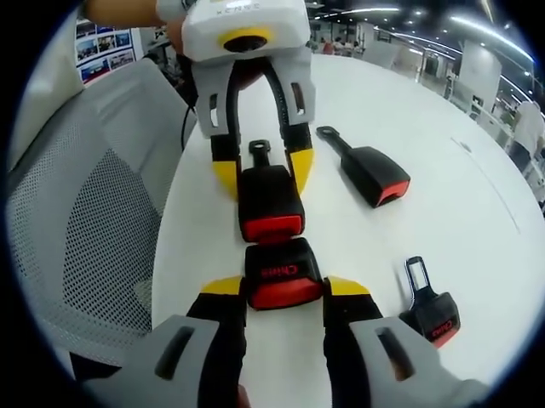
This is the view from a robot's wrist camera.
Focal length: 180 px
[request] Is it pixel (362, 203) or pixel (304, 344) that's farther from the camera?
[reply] Pixel (362, 203) is the farther one.
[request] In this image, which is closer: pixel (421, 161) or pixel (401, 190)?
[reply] Pixel (401, 190) is closest.
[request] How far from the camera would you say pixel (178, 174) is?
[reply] It's about 8.8 inches away.
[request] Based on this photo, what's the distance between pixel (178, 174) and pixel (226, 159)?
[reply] My estimate is 4.9 inches.
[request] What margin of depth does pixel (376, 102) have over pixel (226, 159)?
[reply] Around 8.1 inches deeper.
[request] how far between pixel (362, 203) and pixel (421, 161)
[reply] It comes to 6.5 inches.
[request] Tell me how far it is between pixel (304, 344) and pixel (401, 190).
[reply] Estimated: 6.7 inches.
